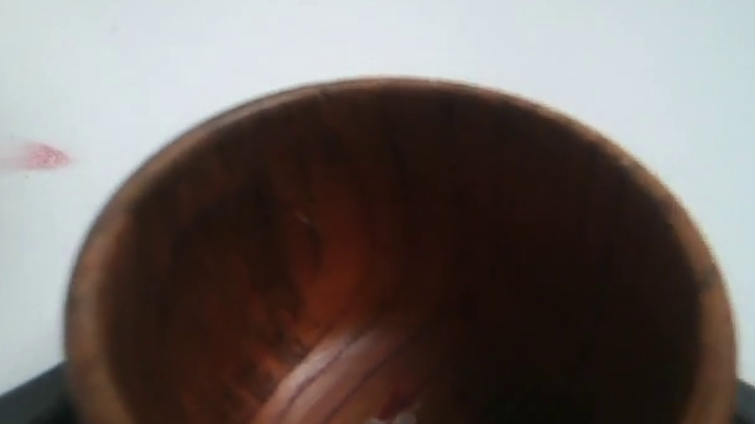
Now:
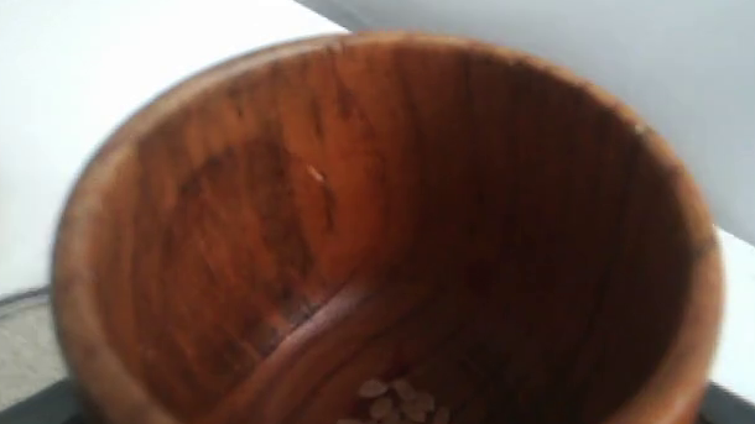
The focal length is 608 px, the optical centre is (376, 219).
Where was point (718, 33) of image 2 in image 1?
out of view
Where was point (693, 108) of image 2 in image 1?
out of view
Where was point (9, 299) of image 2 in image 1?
out of view
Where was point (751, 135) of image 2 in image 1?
out of view
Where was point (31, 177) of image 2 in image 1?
out of view
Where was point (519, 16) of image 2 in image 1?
out of view
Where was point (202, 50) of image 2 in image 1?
out of view
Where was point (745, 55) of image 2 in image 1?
out of view
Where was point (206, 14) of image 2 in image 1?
out of view
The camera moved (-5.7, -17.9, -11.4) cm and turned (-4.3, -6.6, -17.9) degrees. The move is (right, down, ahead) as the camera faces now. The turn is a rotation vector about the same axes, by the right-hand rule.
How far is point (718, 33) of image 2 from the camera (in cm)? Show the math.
In image 1: out of view, so can't triangulate
Depth by eye ≈ 41.5 cm
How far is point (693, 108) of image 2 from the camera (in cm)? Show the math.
In image 1: out of view, so can't triangulate
Depth by eye ≈ 45.3 cm
